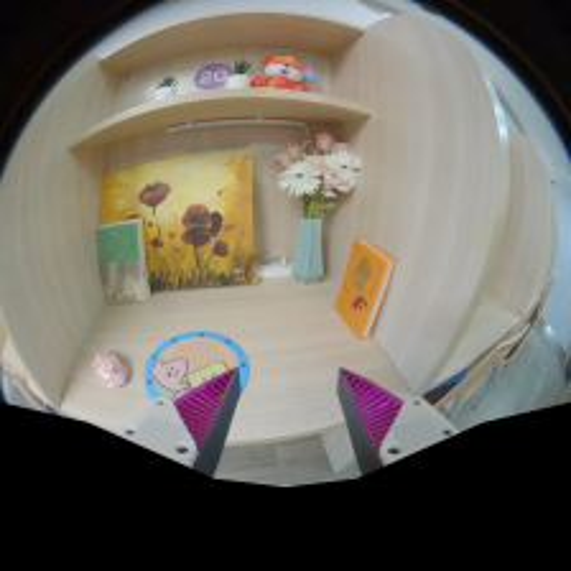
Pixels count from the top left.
### Give the depth of the poppy painting at <179, 223> relative to the camera.
Estimated at 560 mm.

### What's the front-to-back distance from the mouse at <113, 370> to the point at <319, 284>, relative to the camera?
389 mm, approximately.

### Camera distance of the orange card at <365, 286>?
Around 449 mm.

### Which is the far one, the point at <455, 177> or the pale wooden desk at <281, 345>?
It would be the pale wooden desk at <281, 345>.

### Seen from the camera, which is farther off, the point at <314, 192> or the point at <452, 243>?
It would be the point at <314, 192>.

### How much distance separates the camera from the point at <123, 345>?
407 mm, roughly.

### Work out how far the point at <197, 149> is from the camera's viewpoint.
Looks like 530 mm.

